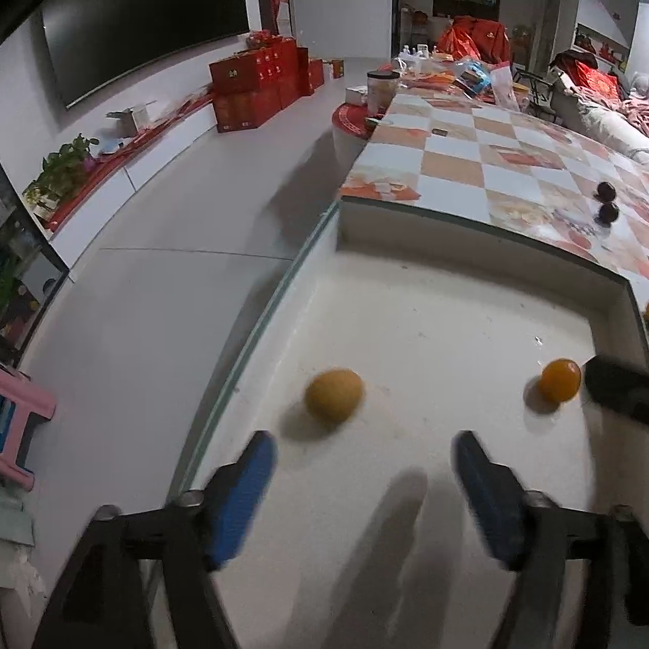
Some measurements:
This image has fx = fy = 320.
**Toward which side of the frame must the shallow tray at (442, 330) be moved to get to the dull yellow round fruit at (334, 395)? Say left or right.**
left

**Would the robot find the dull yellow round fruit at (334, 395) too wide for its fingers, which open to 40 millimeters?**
No

